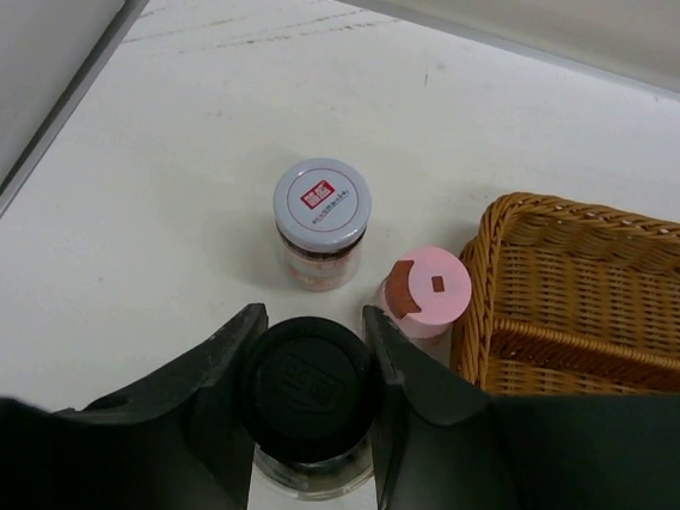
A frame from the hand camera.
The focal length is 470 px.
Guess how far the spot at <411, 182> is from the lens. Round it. 0.41 metres
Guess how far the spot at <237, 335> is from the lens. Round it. 0.11 metres
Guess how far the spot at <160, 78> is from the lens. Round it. 0.43 metres
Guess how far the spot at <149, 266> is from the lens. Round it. 0.36 metres
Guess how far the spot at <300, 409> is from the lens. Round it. 0.10 metres
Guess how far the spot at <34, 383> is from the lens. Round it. 0.33 metres
